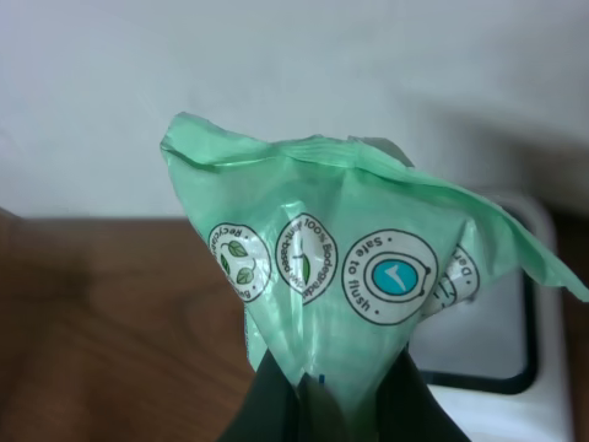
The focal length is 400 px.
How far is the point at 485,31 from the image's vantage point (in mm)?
165

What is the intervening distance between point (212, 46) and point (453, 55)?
0.417 ft

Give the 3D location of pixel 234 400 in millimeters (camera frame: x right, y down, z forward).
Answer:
(-45, 137, 306)

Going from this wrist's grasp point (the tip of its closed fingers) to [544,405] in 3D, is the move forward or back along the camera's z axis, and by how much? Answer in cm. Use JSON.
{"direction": "forward", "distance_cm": 6.2}

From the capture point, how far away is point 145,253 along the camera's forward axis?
18.40 inches

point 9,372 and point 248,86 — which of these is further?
point 9,372

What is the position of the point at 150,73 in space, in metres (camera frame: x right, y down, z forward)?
(-0.091, -0.094, 0.257)

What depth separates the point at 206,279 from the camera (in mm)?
391

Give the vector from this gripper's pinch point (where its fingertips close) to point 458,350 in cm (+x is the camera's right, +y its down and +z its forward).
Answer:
(7.1, 2.6, 8.7)

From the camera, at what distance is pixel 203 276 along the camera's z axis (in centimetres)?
39.7

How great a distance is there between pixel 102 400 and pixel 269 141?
0.960ft

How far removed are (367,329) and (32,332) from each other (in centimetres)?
56.0

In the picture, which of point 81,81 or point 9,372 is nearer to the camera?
point 81,81

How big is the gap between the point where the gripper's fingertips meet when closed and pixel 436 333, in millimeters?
117

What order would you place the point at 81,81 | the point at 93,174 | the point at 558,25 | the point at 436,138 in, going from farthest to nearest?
the point at 93,174 > the point at 81,81 > the point at 436,138 > the point at 558,25

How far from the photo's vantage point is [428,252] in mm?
71

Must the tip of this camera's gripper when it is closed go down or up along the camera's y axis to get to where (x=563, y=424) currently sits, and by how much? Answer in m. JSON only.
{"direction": "down", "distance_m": 0.049}

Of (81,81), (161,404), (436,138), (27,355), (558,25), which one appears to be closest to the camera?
(558,25)

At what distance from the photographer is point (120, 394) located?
37.3 centimetres

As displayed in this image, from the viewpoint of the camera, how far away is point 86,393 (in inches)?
15.67

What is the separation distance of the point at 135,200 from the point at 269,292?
0.43 m

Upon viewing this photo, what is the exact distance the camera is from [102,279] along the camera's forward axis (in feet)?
1.59

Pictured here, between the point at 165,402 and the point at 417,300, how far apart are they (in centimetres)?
33.2

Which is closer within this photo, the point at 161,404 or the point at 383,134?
the point at 383,134

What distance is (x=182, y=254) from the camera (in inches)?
16.97

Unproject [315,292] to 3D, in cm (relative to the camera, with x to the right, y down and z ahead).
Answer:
(0.4, 1.3, 7.2)

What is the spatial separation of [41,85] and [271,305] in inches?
12.67
